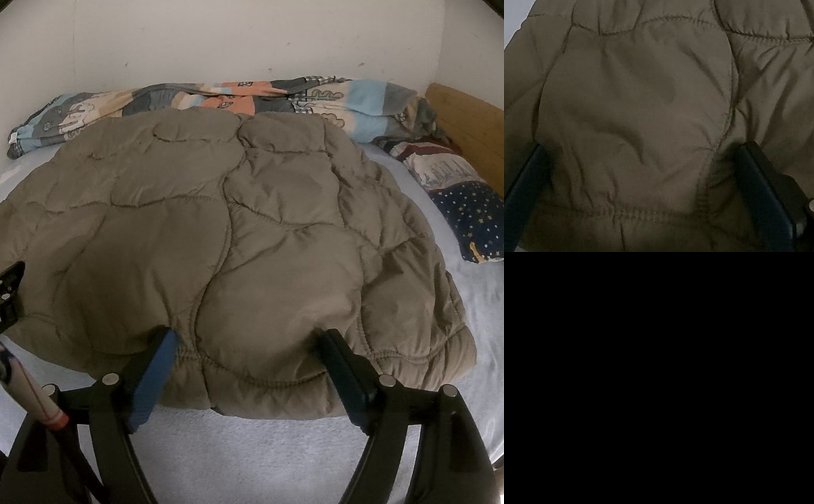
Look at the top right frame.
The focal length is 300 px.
nearer to lens (the surface at [618, 16] / the quilted olive-brown jacket located at [740, 54]) = quilted olive-brown jacket located at [740, 54]
the quilted olive-brown jacket located at [740, 54] to the surface at [638, 223] dist (millimetres) = 84
lens-to-surface at [693, 36] distance (millimetres) = 136
depth offset the surface at [777, 37] relative to the surface at [766, 149] (millimetres) = 20
more distant of the surface at [743, 54] / the surface at [638, 223] = surface at [743, 54]
the surface at [810, 11] camera depth (millimetres) = 129
